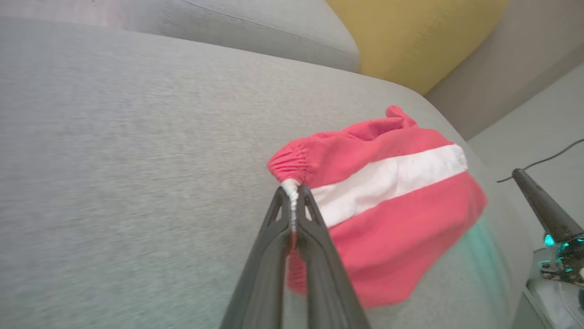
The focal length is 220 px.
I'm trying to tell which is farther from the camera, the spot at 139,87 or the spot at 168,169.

The spot at 139,87 is deeper.

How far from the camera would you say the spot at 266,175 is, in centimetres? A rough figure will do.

Roughly 19 cm.

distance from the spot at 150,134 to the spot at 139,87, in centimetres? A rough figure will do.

roughly 5 cm

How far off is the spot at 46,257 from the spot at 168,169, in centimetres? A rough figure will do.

They're about 8 cm apart.

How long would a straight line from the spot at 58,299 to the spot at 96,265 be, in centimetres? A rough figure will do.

They're about 2 cm apart.

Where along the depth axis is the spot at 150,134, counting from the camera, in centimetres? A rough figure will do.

I'd estimate 16 cm.

